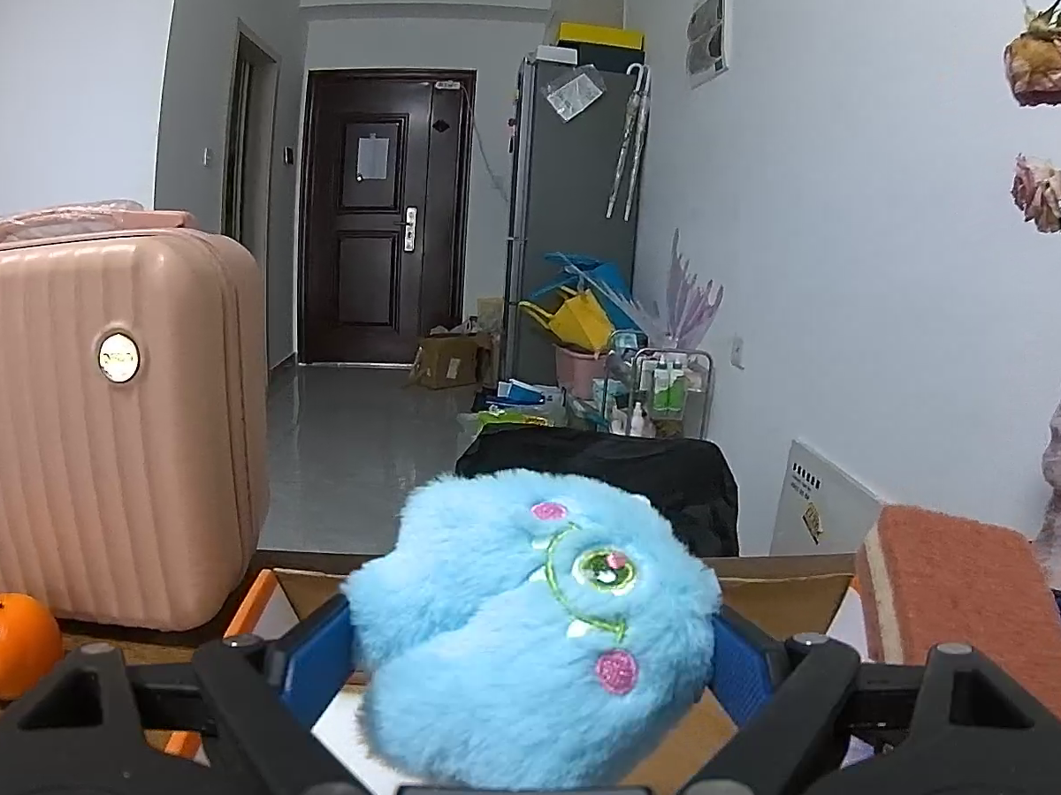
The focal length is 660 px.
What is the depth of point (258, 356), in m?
0.407
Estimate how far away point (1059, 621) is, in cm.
16.4
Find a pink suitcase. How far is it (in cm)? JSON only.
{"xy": [52, 430], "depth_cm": 28.7}
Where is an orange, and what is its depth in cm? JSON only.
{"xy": [12, 644], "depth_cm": 25.4}
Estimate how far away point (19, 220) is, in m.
0.320
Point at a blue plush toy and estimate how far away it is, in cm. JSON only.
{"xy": [534, 633], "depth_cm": 12.1}
